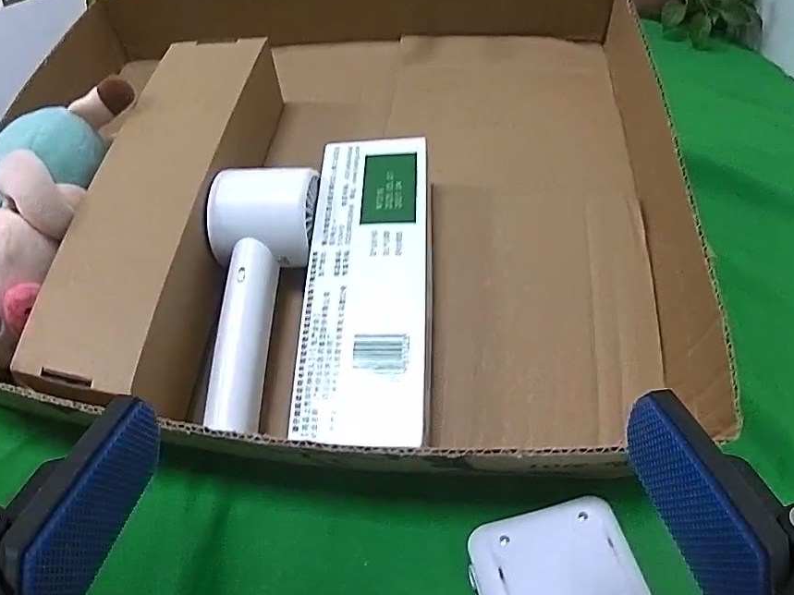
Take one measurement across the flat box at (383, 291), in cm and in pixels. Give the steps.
Actual size ≈ 6.8 cm
Edges: (305, 287), (430, 294)
Size in the image = √((430 - 305)² + (294 - 287)²) = 125 px
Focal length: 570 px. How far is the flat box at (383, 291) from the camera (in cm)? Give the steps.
Depth = focal length × actual size / size in the image = 570 × 6.8 / 125 = 31.0 cm
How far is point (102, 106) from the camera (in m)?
0.369
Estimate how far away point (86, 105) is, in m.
0.367
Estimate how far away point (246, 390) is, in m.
0.281
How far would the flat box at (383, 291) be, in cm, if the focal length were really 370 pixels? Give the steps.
Depth = focal length × actual size / size in the image = 370 × 6.8 / 125 = 20.1 cm
